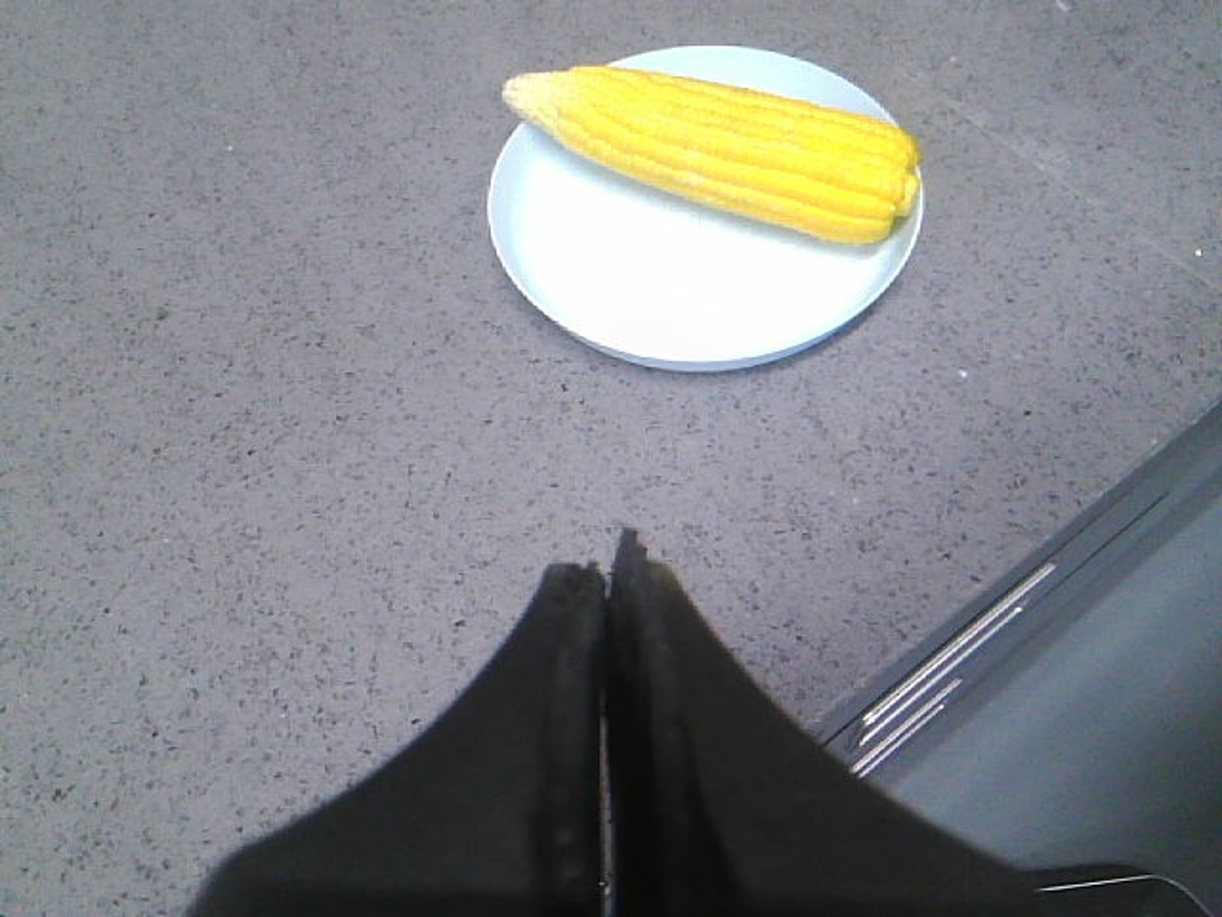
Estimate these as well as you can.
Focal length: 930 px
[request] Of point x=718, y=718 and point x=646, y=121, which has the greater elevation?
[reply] point x=718, y=718
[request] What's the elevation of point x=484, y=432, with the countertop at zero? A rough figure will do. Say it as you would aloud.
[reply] zero centimetres
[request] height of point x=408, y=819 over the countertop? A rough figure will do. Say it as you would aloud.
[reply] twenty-four centimetres
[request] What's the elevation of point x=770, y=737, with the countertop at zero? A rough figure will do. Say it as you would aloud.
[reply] twenty-three centimetres
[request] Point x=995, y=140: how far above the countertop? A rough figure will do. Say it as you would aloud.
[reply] zero centimetres
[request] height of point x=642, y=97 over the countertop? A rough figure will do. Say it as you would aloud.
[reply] five centimetres
